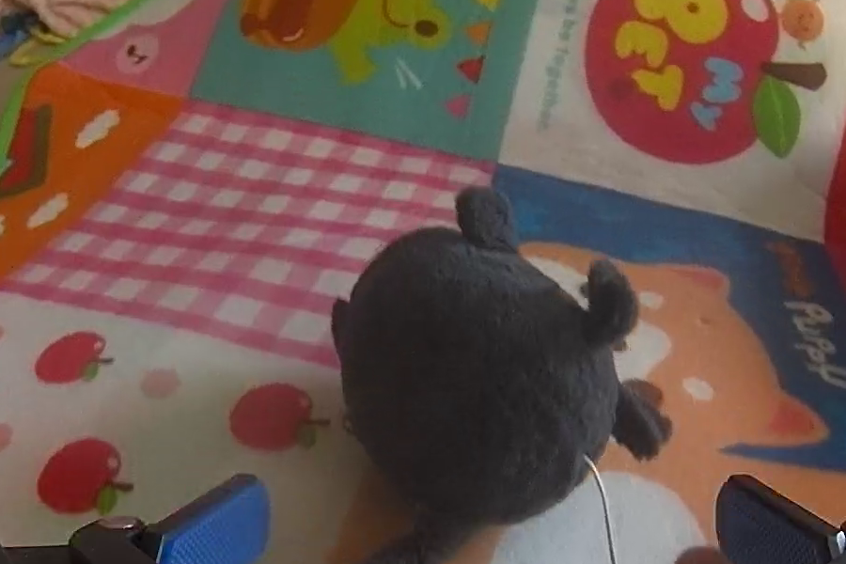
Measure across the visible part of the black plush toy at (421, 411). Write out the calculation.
Actual size ≈ 7.4 cm
Edges: (351, 289), (488, 528)
Apparent size = √((488 - 351)² + (528 - 289)²) = 275 px
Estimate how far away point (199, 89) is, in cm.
40.1
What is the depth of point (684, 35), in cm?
38.1
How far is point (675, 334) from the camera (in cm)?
28.9
